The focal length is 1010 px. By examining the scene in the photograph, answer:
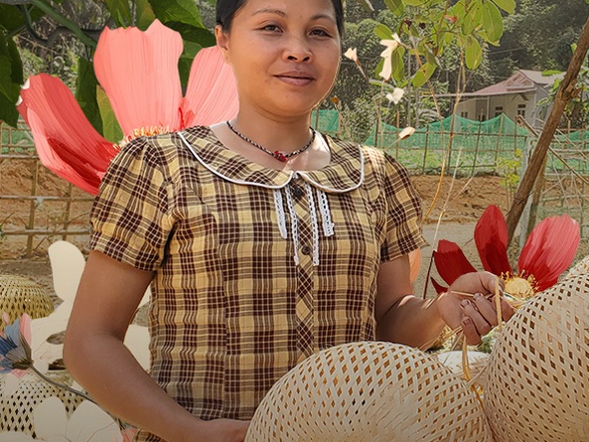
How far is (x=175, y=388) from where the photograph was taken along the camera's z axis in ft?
2.94

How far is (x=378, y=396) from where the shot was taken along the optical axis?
64cm

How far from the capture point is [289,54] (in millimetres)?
862

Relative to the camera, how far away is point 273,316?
2.91 feet

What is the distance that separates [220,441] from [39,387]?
3.61 ft

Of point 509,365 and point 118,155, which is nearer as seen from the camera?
point 509,365

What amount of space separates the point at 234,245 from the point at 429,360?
0.24 meters

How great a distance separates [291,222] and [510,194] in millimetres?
12454

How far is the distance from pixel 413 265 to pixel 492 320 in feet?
0.83

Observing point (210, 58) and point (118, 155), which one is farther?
point (210, 58)

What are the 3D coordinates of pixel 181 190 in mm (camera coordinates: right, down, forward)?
(-97, -26, 866)

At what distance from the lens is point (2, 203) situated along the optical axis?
12864 mm

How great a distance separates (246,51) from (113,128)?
0.32 m

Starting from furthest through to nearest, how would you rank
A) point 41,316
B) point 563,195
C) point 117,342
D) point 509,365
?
point 563,195, point 41,316, point 117,342, point 509,365

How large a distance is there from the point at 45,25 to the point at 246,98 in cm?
1223

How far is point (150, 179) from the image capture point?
88cm

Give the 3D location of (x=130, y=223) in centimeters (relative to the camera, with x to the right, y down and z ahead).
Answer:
(-14, 0, 86)

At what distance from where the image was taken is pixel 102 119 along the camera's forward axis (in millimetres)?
1146

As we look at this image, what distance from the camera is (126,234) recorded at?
2.83 feet

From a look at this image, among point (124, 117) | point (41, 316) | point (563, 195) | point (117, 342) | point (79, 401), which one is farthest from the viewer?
point (563, 195)

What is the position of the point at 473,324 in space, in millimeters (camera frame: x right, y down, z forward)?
(142, 82, 793)

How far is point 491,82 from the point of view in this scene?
22.5 meters
